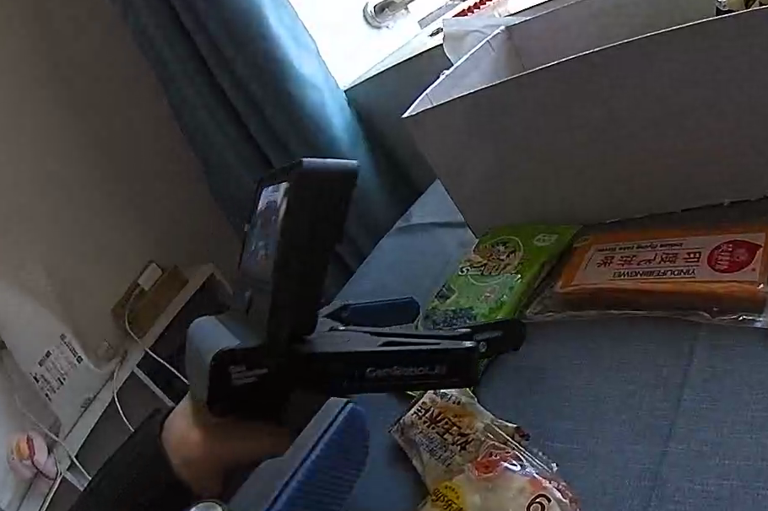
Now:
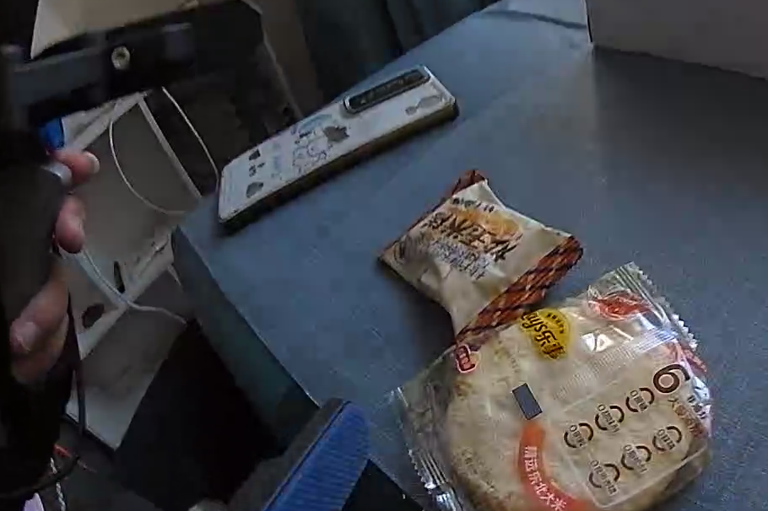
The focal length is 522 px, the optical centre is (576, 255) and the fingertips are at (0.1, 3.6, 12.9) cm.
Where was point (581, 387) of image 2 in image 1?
out of view
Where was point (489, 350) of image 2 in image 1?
out of view
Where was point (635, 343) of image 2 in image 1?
[508, 488]
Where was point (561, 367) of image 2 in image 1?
out of view
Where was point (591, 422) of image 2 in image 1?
out of view
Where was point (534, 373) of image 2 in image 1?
out of view
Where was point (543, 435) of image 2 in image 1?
out of view
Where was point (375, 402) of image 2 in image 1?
out of view
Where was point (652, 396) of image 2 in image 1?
out of view
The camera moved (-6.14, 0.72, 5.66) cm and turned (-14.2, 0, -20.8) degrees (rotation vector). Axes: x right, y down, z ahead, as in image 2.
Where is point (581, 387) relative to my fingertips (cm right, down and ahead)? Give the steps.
In image 1: out of view, so can't triangulate
Estimated depth ≈ 14.3 cm
Right of the camera = (x − centre x) × depth / focal length = (581 − 576) × 14.3 / 522 = 0.1 cm
Down from the camera = (y − centre y) × depth / focal length = (387 − 255) × 14.3 / 522 = 3.6 cm
Offset = (right, down, depth) − fingertips = (0.1, 3.6, 14.3) − (0.1, 3.6, 12.9) = (0.0, 0.0, 1.4) cm
Would closing now pinch that exact spot? maybe
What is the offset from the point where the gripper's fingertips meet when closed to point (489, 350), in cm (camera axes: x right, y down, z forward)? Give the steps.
In image 1: out of view, so can't triangulate
Estimated depth ≈ 15.9 cm
Right of the camera = (x − centre x) × depth / focal length = (489 − 576) × 15.9 / 522 = -2.6 cm
Down from the camera = (y − centre y) × depth / focal length = (350 − 255) × 15.9 / 522 = 2.9 cm
Offset = (right, down, depth) − fingertips = (-2.6, 2.9, 15.9) − (0.1, 3.6, 12.9) = (-2.7, -0.7, 3.0) cm
Would closing now pinch that exact spot? no
